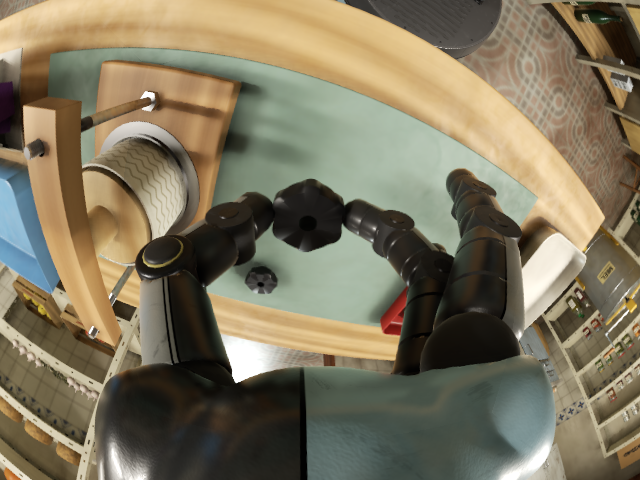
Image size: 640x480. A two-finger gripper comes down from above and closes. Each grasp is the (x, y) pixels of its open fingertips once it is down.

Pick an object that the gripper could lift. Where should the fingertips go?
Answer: [[240, 269], [285, 279]]

